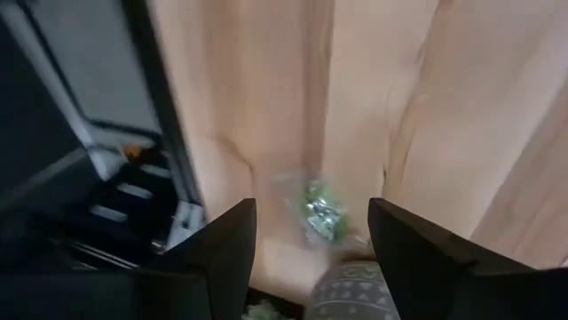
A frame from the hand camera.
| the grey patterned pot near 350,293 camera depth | 173 mm |
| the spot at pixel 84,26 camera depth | 182 mm |
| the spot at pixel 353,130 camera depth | 157 mm |
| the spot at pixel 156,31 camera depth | 166 mm |
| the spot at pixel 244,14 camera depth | 141 mm |
